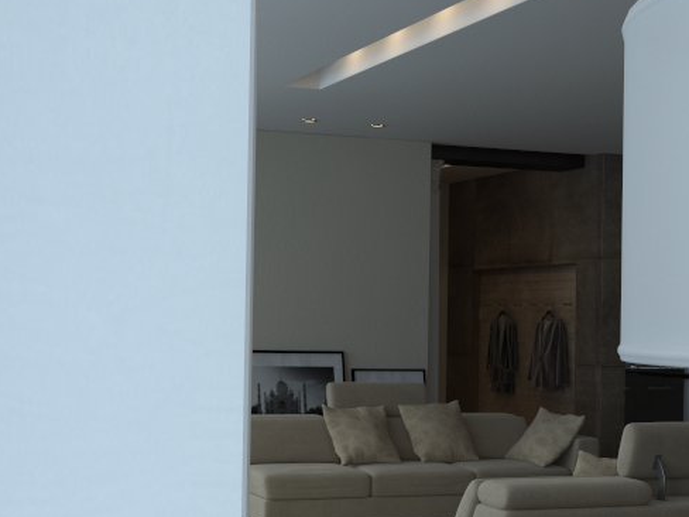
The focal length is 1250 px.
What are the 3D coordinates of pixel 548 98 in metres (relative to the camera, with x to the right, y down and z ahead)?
(1.43, -1.13, 9.08)

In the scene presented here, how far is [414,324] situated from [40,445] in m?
10.5

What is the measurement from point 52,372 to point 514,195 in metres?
12.9

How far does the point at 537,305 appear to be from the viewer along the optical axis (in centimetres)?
1306

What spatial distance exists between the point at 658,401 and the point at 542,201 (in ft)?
11.3

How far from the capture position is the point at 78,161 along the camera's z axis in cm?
62

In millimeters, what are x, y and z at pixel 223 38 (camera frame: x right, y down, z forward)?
(-63, -115, 656)

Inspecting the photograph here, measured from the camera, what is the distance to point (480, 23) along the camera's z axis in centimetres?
683

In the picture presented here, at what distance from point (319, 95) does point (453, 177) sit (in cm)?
520

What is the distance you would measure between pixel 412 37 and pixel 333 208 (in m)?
3.51

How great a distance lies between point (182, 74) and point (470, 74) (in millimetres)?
7695

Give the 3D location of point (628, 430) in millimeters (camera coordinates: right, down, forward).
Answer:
(1318, 802, 5976)

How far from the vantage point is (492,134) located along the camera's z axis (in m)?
10.8

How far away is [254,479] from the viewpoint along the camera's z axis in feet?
27.3

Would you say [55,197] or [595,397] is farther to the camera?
[595,397]

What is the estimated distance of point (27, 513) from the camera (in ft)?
1.98

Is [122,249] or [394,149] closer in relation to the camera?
[122,249]

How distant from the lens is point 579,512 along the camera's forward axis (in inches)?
221

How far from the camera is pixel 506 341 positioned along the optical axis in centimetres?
1344

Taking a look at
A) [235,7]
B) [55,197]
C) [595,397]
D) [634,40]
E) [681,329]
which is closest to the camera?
[55,197]

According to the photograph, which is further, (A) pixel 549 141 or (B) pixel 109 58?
(A) pixel 549 141

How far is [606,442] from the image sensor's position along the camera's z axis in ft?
38.9

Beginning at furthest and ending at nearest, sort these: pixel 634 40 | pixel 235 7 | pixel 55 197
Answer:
pixel 634 40
pixel 235 7
pixel 55 197
